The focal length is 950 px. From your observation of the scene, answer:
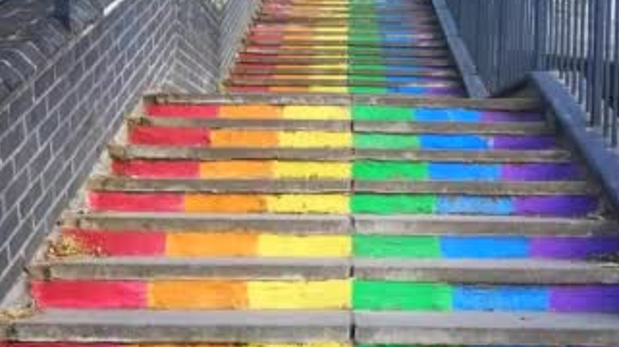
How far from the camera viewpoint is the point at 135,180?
4.15 m

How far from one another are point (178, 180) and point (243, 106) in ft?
3.34

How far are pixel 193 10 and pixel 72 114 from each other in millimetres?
2939

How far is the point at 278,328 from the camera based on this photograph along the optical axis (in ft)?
10.0

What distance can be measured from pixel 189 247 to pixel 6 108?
91cm

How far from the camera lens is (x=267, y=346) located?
3033 millimetres

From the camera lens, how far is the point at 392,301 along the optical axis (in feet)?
11.0

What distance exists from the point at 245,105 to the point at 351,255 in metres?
1.63

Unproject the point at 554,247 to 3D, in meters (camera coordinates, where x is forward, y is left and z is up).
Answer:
(3.70, -0.96, -0.29)

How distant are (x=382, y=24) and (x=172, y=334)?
8.35 m

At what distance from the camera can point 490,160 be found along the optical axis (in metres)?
4.41

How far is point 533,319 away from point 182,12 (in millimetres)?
3793

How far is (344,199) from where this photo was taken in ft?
13.3

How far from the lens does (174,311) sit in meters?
3.32

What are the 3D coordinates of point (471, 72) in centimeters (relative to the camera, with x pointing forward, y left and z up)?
(826, -142, 88)

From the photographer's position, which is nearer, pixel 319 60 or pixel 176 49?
pixel 176 49

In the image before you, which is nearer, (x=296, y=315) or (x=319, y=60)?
(x=296, y=315)

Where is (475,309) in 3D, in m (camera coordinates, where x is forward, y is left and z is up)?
(3.35, -0.59, -0.48)

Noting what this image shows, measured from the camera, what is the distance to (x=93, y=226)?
376 cm

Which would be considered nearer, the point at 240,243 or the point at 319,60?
the point at 240,243

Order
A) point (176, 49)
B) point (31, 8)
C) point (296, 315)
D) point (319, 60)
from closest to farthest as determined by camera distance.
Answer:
point (296, 315), point (31, 8), point (176, 49), point (319, 60)

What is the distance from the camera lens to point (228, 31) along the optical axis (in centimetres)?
853

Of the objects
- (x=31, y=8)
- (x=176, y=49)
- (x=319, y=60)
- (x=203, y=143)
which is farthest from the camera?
(x=319, y=60)
